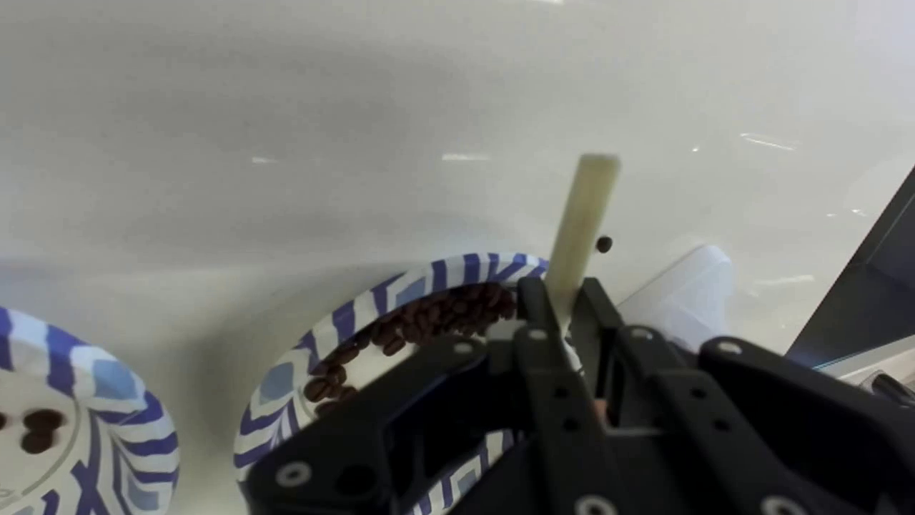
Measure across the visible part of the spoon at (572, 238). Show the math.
Physical size ≈ 1.1 cm
Edges: (557, 233), (594, 245)
Size in pixels = √((594 − 557)² + (245 − 233)²) = 39 px
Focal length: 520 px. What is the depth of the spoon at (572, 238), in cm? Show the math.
Depth = focal length × physical size ÷ size in pixels = 520 × 1.1 ÷ 39 = 14.7 cm
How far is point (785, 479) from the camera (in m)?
0.074
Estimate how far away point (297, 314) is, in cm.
19.3
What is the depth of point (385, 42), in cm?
15.3
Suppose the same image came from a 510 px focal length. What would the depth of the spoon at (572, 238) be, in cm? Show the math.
Depth = focal length × physical size ÷ size in pixels = 510 × 1.1 ÷ 39 = 14.4 cm
